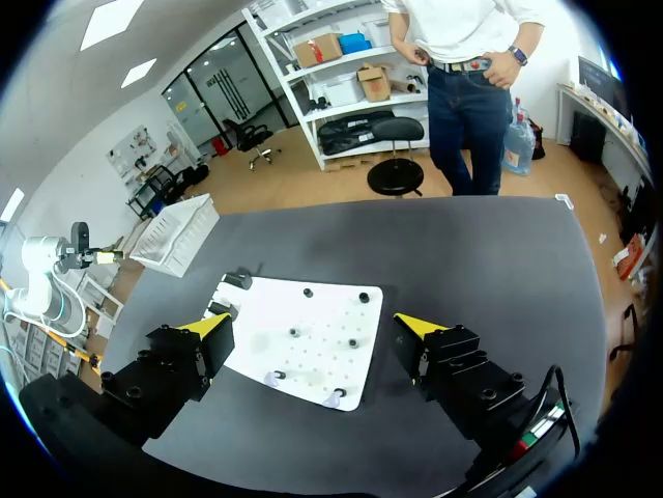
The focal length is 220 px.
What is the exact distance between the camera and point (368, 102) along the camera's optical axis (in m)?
1.444

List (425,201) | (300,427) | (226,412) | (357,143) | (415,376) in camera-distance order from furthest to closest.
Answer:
1. (357,143)
2. (425,201)
3. (226,412)
4. (300,427)
5. (415,376)

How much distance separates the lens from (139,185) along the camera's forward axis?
9.999ft

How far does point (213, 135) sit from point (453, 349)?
17.010 feet

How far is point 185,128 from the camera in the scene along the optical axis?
12.698ft

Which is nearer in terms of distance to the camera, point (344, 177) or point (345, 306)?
point (345, 306)

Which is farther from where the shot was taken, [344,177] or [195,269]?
[344,177]

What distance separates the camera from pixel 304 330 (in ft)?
0.887

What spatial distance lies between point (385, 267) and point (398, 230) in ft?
0.228

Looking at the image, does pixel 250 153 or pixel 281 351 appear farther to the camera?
pixel 250 153

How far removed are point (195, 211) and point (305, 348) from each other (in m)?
0.447

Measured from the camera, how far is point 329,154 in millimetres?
1960

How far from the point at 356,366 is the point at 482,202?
32.2 centimetres

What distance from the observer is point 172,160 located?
3.756 m

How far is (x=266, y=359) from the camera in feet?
0.845

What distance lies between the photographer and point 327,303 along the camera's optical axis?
28.5cm

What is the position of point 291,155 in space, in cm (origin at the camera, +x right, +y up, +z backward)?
(-36.0, 112.5, -268.3)

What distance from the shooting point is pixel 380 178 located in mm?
1085

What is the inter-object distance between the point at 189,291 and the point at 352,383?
0.404 metres

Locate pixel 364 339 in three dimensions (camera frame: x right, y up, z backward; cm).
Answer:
(5.2, -11.4, -23.4)

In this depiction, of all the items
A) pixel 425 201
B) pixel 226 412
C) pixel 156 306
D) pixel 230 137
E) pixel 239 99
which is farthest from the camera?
pixel 230 137

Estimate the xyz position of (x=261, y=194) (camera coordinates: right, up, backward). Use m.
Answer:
(-0.618, 0.505, -2.258)

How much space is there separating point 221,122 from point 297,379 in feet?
15.993
